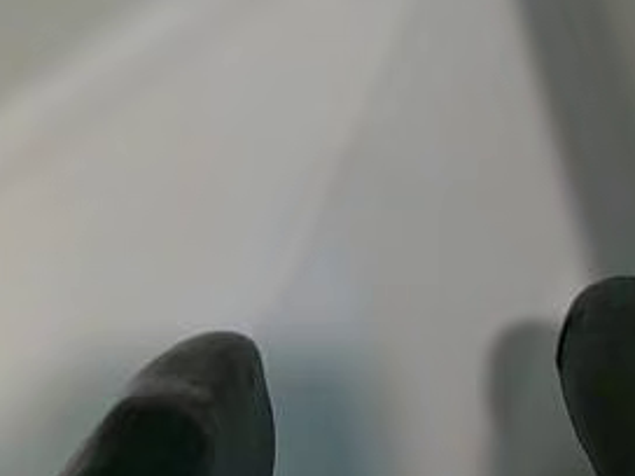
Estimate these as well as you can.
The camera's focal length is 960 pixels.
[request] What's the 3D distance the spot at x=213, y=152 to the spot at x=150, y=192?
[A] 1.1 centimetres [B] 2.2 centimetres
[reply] [A] 1.1 centimetres
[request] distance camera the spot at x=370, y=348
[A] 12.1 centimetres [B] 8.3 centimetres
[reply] [A] 12.1 centimetres
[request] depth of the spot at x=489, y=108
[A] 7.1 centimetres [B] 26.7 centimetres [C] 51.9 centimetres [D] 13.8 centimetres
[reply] [D] 13.8 centimetres
